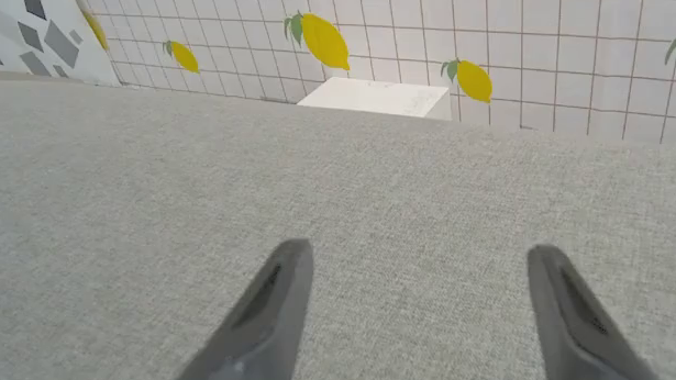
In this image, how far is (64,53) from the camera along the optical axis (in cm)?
131.2

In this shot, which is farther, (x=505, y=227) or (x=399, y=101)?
(x=399, y=101)

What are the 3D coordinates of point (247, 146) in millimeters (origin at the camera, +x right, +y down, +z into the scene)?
(-47, -23, 300)

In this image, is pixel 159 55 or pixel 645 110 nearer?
pixel 645 110

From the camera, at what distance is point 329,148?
0.28m

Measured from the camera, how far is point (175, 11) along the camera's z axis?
105.5 cm

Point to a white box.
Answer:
(377, 98)

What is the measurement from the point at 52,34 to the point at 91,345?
1291 mm

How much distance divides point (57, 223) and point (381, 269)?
15.8cm

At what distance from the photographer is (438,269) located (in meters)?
0.19

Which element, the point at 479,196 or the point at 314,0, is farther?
the point at 314,0

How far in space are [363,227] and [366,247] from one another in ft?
0.04

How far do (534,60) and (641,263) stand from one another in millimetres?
631

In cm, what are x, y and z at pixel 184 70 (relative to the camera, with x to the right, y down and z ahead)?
(-30.5, -23.9, 114.0)

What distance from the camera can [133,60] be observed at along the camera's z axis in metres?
1.20

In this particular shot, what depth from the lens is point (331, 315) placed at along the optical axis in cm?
17.9

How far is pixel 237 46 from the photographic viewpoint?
1.03 m

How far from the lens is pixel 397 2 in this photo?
0.81 m
